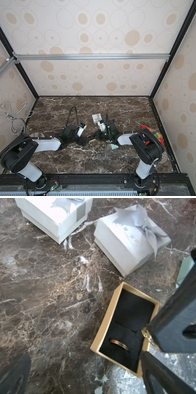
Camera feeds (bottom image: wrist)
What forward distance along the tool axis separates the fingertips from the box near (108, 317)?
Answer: 31 millimeters
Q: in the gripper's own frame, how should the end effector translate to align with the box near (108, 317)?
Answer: 25 millimeters to the right, 16 millimeters up
